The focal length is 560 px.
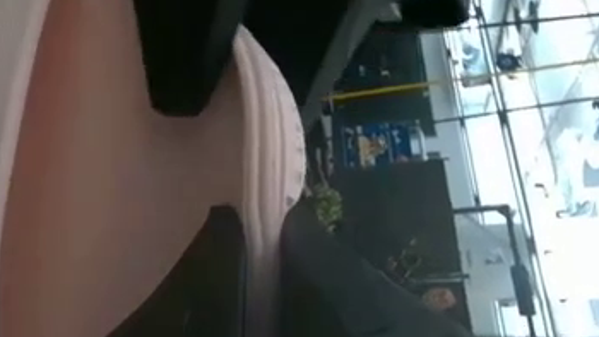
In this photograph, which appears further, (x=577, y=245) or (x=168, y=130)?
(x=577, y=245)

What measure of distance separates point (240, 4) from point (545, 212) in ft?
15.869

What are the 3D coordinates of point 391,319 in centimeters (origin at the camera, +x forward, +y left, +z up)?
(6.8, -1.0, -1.7)

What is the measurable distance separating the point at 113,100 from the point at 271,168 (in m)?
0.038

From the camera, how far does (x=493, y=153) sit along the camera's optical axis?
451.7 centimetres

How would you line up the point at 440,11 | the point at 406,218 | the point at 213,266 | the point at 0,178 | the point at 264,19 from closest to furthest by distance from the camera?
the point at 213,266, the point at 0,178, the point at 264,19, the point at 440,11, the point at 406,218

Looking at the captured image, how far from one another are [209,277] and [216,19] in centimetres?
5.2

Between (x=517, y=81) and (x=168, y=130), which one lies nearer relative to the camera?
(x=168, y=130)

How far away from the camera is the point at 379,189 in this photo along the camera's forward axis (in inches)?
153.19

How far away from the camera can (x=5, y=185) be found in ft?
0.337

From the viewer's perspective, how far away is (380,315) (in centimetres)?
6.8

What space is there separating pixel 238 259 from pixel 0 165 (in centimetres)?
5.5

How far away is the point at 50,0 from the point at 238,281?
0.261 feet

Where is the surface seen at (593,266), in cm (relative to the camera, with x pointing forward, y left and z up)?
(448.6, -208.9, -69.3)

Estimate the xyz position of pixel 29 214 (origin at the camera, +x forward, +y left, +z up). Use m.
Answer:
(0.110, 0.056, -0.010)

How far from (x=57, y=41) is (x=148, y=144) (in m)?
0.031

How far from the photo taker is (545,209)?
4.579 metres

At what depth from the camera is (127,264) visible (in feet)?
0.361

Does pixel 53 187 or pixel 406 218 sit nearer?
pixel 53 187

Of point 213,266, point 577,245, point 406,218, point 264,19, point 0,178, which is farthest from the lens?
point 577,245

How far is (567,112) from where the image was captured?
444.4cm

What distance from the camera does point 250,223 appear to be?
101mm

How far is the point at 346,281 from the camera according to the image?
77 millimetres
